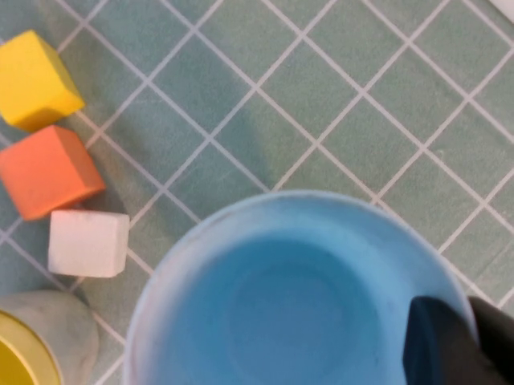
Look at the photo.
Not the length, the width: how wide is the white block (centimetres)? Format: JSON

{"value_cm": 4.0}

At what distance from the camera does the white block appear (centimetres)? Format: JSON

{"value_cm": 24.8}

